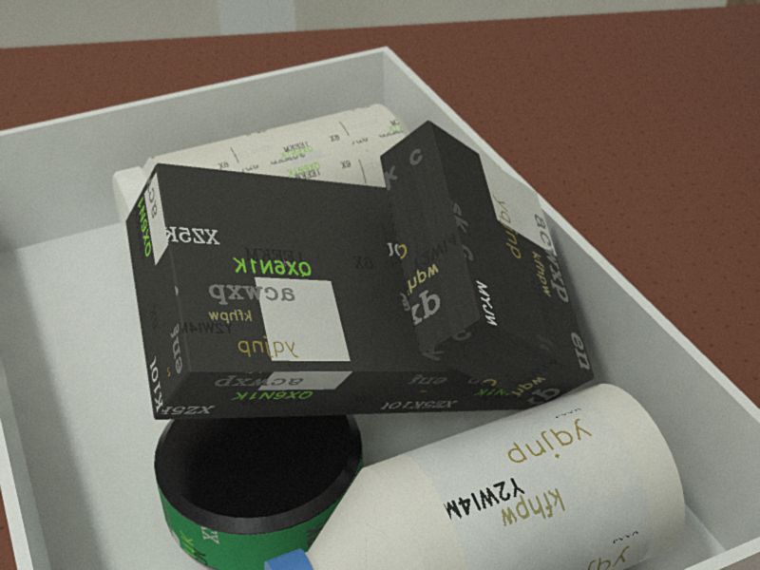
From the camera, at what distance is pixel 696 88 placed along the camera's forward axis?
71.8cm

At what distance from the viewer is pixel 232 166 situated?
51.2 cm

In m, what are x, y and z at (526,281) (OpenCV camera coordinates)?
(0.057, -0.001, 0.395)

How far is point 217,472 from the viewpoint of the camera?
40.6 cm

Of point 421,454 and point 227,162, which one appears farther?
point 227,162

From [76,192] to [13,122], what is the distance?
0.158m

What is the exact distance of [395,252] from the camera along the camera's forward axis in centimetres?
42.8

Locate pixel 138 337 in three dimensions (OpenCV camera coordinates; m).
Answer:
(-0.123, 0.027, 0.521)

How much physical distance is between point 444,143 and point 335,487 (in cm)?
14.1

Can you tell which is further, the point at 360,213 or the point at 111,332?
the point at 111,332

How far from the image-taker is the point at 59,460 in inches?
18.04

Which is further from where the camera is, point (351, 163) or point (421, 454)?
point (351, 163)

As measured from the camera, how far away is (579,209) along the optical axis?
0.607 m

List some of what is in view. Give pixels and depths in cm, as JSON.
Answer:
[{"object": "box", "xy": [482, 269], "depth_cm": 37.1}]

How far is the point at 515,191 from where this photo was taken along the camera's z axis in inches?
17.06

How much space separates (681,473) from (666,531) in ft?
0.192

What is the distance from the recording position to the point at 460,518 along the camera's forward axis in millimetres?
349

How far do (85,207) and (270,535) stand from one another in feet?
0.890
